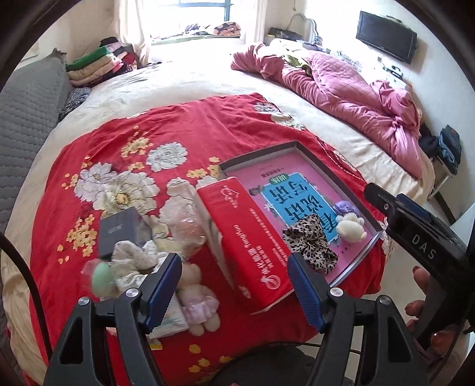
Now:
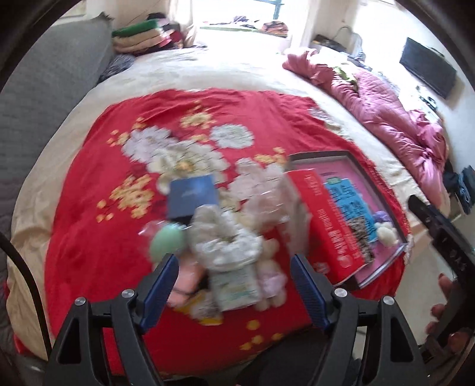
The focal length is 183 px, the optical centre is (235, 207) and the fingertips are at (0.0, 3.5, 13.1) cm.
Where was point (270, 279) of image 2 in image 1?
[199, 305]
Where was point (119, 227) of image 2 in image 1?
[74, 267]
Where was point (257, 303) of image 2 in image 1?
[187, 329]
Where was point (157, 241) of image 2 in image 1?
[95, 278]
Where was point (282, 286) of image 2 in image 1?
[215, 310]
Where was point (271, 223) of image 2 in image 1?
[190, 246]
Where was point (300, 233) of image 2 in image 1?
[219, 254]
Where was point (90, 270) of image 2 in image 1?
[59, 309]
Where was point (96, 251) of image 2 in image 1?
[61, 291]
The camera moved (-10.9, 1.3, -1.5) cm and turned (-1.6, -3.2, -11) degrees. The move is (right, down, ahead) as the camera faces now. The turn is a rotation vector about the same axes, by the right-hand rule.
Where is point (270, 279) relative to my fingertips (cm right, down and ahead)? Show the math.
Same point in image 1: (199, 305)
Lens distortion: too large to triangulate
Depth by eye ≈ 23.5 cm
Right of the camera ≈ 4.8 cm
Down from the camera ≈ 9.9 cm
Offset = (right, down, depth) - fingertips = (4.8, 9.9, 23.5) - (0.0, 3.5, 13.1) = (4.8, 6.4, 10.4) cm
Between the fingers? no
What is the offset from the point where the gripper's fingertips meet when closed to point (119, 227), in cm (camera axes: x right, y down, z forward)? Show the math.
Same point in image 1: (74, 267)
Lens distortion: too large to triangulate
Depth by eye ≈ 26.9 cm
Right of the camera ≈ -20.2 cm
Down from the camera ≈ 3.4 cm
Offset = (right, down, depth) - fingertips = (-20.2, 3.4, 26.9) - (0.0, 3.5, 13.1) = (-20.2, -0.1, 13.8) cm
Between the fingers? no
